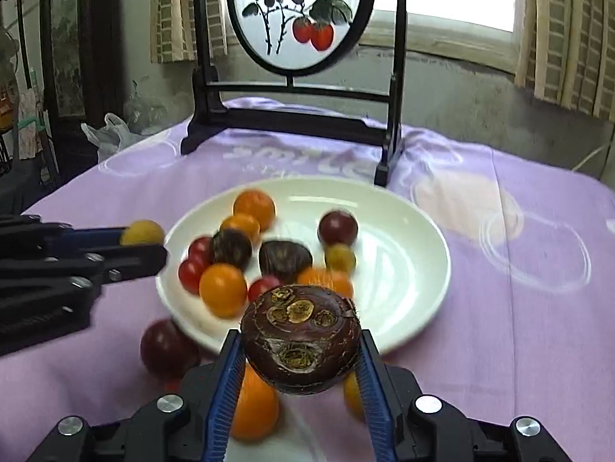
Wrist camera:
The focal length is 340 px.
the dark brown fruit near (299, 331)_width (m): 0.039
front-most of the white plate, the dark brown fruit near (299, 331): dark brown fruit
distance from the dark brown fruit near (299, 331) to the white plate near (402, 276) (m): 0.205
